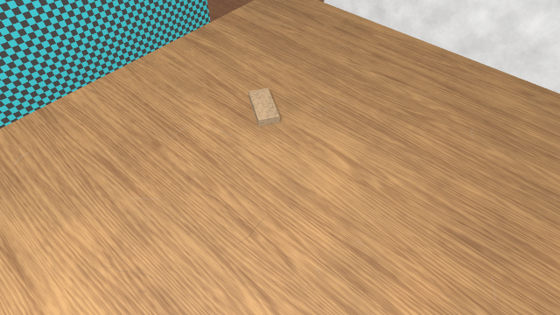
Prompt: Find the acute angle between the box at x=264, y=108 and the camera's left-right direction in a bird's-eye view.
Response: 74 degrees

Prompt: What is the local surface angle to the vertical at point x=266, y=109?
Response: 90 degrees

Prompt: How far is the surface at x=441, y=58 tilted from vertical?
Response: 90 degrees

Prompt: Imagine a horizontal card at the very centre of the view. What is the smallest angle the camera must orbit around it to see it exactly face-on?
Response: 39 degrees

